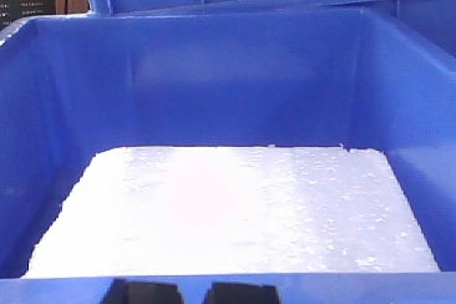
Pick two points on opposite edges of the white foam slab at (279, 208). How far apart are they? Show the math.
Physical size ≈ 23.8 cm
Opposite edges: (60, 212), (410, 207)
Apparent size = √((410 − 60)² + (212 − 207)²) = 350 px
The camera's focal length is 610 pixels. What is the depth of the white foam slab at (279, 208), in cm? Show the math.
Depth = focal length × physical size / apparent size = 610 × 23.8 / 350 = 41.5 cm
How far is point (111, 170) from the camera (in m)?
0.50
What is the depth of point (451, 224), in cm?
37.0
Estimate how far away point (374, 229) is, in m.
0.39
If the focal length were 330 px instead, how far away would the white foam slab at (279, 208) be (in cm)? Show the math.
Depth = focal length × physical size / apparent size = 330 × 23.8 / 350 = 22.4 cm
